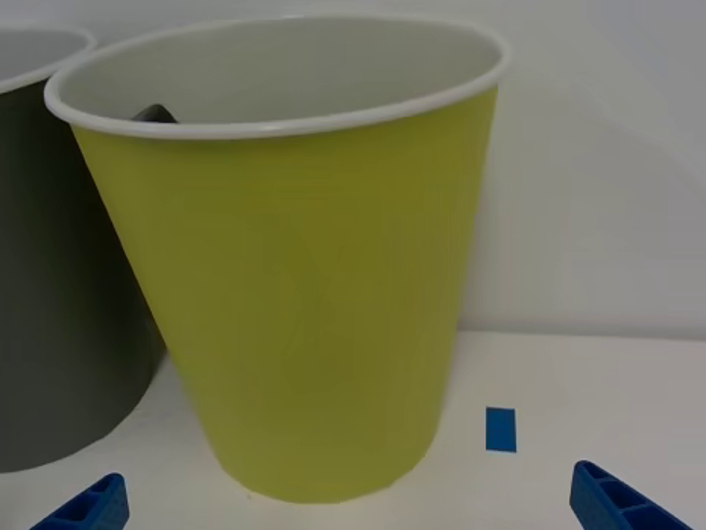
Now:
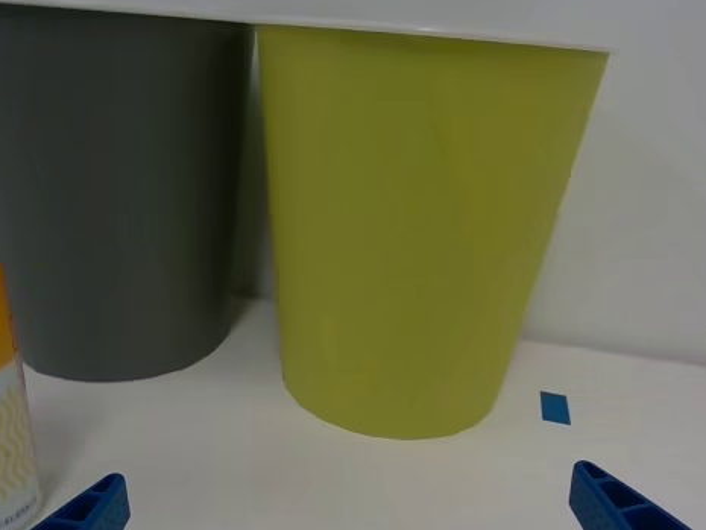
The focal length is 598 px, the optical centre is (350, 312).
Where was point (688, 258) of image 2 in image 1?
[646, 231]
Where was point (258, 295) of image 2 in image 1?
hidden
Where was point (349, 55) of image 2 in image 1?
[148, 160]
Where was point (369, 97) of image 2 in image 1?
[187, 205]
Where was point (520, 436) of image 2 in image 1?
[459, 478]
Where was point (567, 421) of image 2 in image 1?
[513, 447]
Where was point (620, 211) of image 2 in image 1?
[563, 190]
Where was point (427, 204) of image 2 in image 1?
[291, 302]
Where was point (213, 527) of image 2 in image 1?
out of view
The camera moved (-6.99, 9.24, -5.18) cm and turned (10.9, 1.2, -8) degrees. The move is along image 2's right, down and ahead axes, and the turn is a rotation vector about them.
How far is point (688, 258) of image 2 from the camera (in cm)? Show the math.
Match in image 1: (646, 231)
Lens distortion: small
Corrected for the turn = (646, 231) rotated by (-10.9, -1.2, 8) degrees = (631, 386)
Parallax in y = 386 - 258 = 128 px
Pixels from centre = 386 - 312 = 74 px
Depth = (focal length * move down - pixels from centre * move ahead) / parallax = (598 * 9.24 - 74 * (-5.18)) / 128 = (5525.52 - (-383.32)) / 128 = 5908.84 / 128 = 46.2 cm
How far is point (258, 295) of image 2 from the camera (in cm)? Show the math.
Match in image 1: hidden, so can't triangulate
Depth by eye: about 54.0 cm
